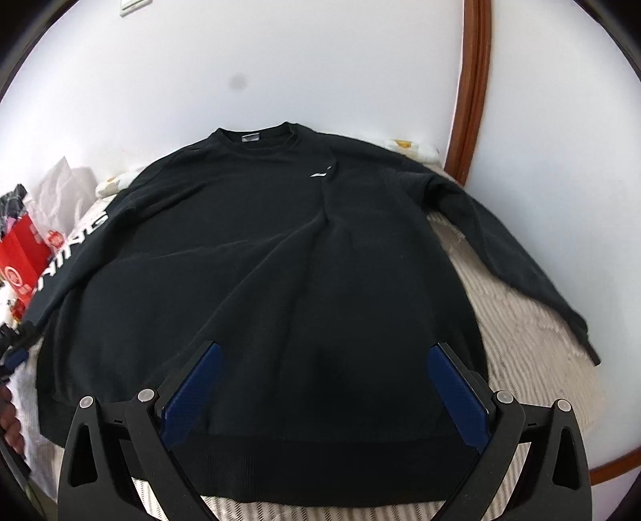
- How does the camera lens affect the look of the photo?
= The view has a wide-angle, fisheye look, with dark curved edges at the corners.
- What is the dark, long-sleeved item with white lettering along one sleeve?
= A black sweatshirt
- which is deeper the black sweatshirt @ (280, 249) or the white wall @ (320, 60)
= white wall
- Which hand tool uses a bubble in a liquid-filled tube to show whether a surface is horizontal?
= A spirit level
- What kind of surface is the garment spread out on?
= It is spread out on a cream-coloured, ribbed fabric cover.
